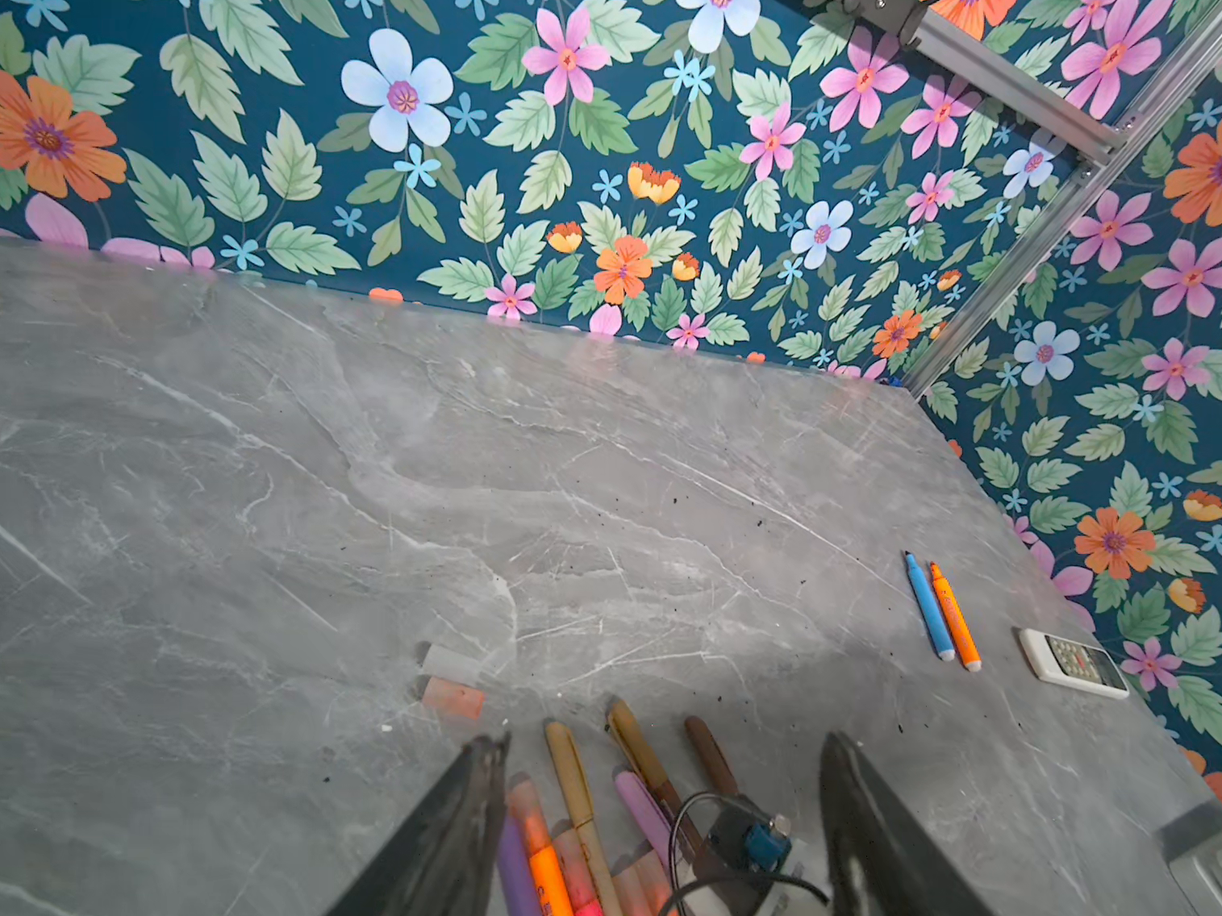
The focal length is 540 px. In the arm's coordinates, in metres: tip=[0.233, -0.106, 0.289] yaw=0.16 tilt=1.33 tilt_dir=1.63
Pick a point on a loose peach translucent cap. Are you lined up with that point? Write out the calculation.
Loose peach translucent cap: at (455, 698)
Spot straight below the gripper: below the image
Offset right in the image ≈ -0.032 m
Offset up in the image ≈ 0.125 m
Image right, in the arm's axes = (cos(yaw), sin(yaw)) = (cos(0.16), sin(0.16)) = (0.987, 0.159)
Image up, in the arm's axes = (-sin(yaw), cos(yaw)) = (-0.159, 0.987)
Move = offset right * image right + offset up * image up = -0.032 * (0.987, 0.159) + 0.125 * (-0.159, 0.987) = (-0.051, 0.118) m
Target = tip + move = (0.233, -0.106) + (-0.051, 0.118) = (0.182, 0.012) m
Distance to move = sqrt((-0.051)^2 + 0.118^2) = 0.129 m
Lined up (within 0.02 m)? 0.129 >= 0.02, so no
